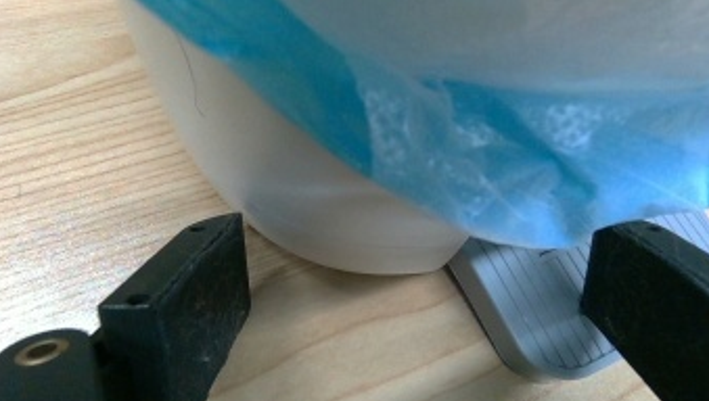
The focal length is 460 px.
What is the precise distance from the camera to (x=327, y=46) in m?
0.04

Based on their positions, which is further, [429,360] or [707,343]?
[429,360]

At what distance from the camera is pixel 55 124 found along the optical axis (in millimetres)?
123

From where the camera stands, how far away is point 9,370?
0.05 m

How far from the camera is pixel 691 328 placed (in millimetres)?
64

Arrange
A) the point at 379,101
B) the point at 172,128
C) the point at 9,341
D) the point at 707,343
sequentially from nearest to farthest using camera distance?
1. the point at 379,101
2. the point at 707,343
3. the point at 9,341
4. the point at 172,128

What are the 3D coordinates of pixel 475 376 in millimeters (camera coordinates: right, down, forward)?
(27, 40, 100)

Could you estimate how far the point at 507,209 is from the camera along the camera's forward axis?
48mm

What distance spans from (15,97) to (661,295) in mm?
158

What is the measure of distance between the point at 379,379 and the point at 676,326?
5.7 cm

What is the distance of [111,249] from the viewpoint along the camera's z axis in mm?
106

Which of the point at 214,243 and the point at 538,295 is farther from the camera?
the point at 538,295

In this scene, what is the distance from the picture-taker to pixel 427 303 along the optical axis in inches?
4.26

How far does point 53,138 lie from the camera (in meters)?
0.12

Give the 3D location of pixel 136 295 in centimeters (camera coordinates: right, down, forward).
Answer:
(-2.9, 1.3, 6.2)

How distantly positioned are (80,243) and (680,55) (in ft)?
0.38

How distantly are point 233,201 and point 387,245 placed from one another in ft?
0.10
